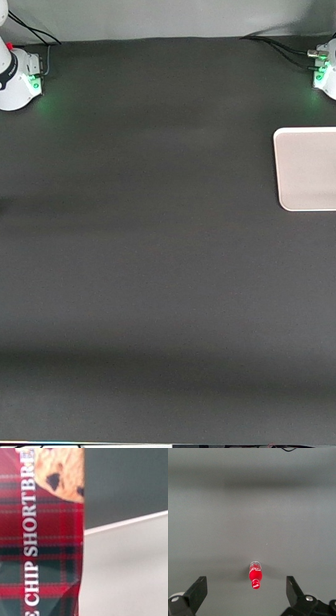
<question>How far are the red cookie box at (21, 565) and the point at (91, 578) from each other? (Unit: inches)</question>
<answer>12.0 inches</answer>
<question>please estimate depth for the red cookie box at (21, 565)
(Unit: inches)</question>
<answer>3.5 inches</answer>
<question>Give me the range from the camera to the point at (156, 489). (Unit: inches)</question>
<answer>14.9 inches</answer>
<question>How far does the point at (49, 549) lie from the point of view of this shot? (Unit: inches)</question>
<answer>3.5 inches</answer>
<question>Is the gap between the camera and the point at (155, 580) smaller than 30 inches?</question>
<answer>yep</answer>
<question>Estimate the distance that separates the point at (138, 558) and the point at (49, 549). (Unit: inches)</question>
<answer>12.3 inches</answer>
